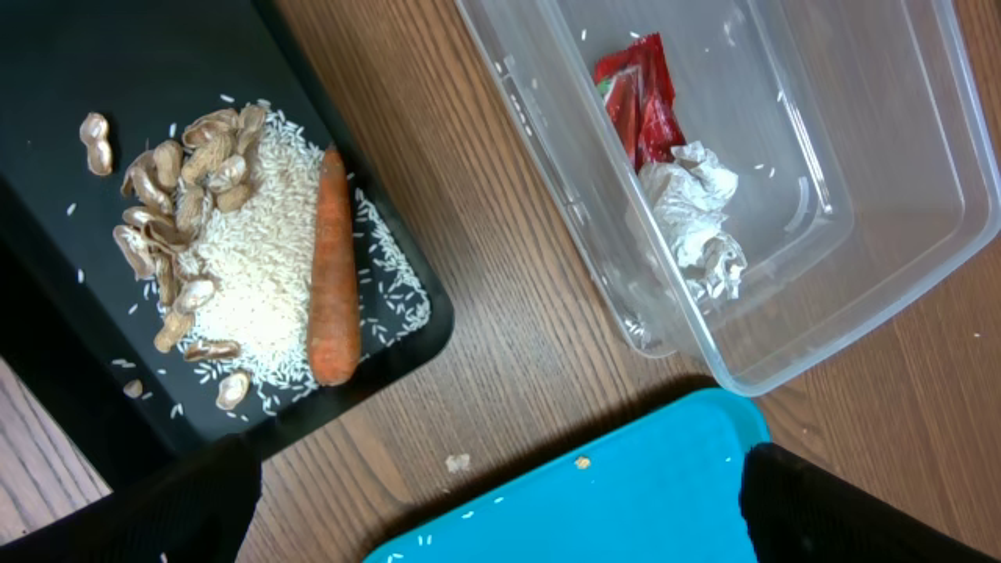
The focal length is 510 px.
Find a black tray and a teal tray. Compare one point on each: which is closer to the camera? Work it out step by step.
Black tray: pixel (136, 61), depth ≈ 25.4 cm
Teal tray: pixel (645, 507), depth ≈ 35.5 cm
Compare the depths: 25.4 < 35.5
Closer to the camera: black tray
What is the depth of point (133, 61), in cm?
25.4
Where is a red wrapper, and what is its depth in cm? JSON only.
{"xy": [631, 71], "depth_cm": 29.0}
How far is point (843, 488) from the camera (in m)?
0.073
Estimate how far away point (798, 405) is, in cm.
37.7
